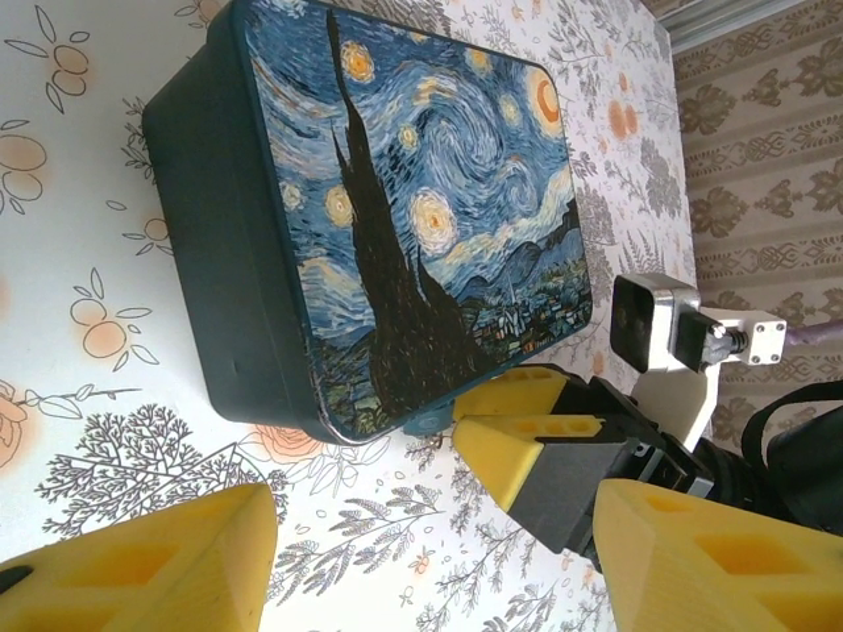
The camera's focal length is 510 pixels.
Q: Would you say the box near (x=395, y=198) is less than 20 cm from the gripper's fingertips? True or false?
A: true
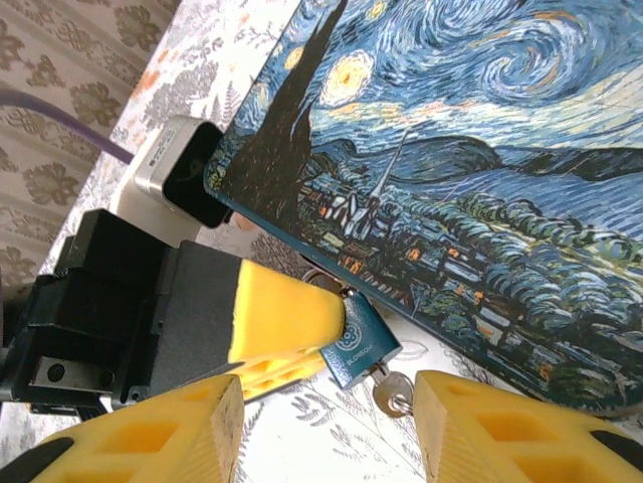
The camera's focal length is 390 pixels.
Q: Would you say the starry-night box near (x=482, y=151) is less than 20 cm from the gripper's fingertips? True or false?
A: true
